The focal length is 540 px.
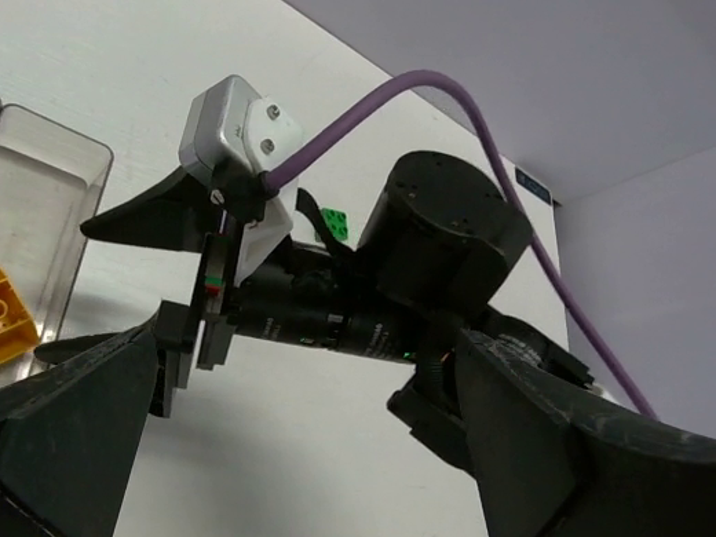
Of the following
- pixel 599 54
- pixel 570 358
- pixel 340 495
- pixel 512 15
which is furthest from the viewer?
pixel 599 54

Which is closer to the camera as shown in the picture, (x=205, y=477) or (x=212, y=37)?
(x=205, y=477)

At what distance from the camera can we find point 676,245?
2.892ft

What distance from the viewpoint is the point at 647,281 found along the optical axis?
89.6 cm

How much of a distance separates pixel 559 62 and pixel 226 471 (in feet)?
2.161

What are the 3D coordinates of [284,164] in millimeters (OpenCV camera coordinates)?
(-29, -41, 213)

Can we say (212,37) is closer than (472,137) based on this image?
Yes

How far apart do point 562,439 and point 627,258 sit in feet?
3.111

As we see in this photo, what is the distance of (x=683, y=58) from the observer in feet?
2.395

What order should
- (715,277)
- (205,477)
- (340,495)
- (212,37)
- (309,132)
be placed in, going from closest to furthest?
1. (205,477)
2. (340,495)
3. (212,37)
4. (309,132)
5. (715,277)

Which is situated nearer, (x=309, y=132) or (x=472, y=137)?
(x=309, y=132)

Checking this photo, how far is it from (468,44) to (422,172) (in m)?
0.554

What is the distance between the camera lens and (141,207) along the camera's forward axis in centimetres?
30.8

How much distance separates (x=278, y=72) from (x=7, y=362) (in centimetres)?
42.4

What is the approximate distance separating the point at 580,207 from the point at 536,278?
0.232 meters

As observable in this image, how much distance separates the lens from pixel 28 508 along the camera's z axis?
8.2 centimetres

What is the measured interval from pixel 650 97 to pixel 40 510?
89.5 cm

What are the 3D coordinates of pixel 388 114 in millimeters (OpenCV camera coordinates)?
(41, -208, 743)

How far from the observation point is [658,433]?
81mm

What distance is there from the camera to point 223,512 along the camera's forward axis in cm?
43.3

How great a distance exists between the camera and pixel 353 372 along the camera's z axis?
57.0 cm

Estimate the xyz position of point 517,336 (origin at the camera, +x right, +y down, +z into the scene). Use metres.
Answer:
(0.084, 0.036, 0.293)

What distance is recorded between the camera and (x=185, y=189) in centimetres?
29.6
